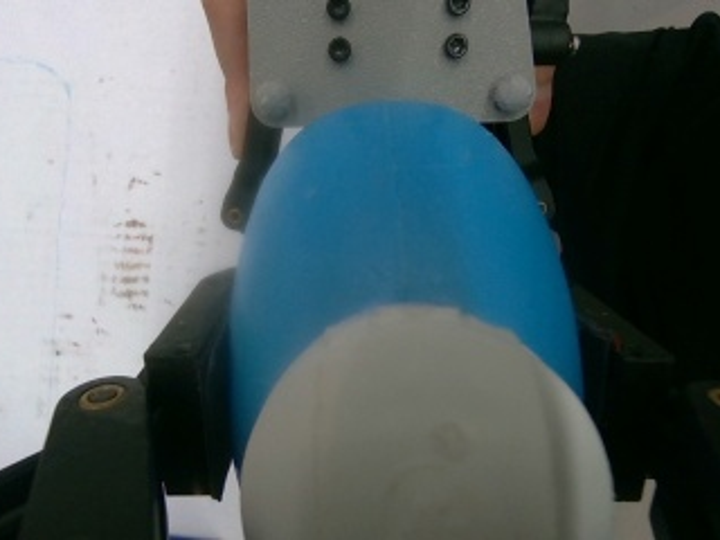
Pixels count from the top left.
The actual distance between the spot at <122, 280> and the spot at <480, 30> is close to 36.2cm.
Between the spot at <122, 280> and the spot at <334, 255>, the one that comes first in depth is the spot at <334, 255>.
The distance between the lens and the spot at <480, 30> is 10.0cm.
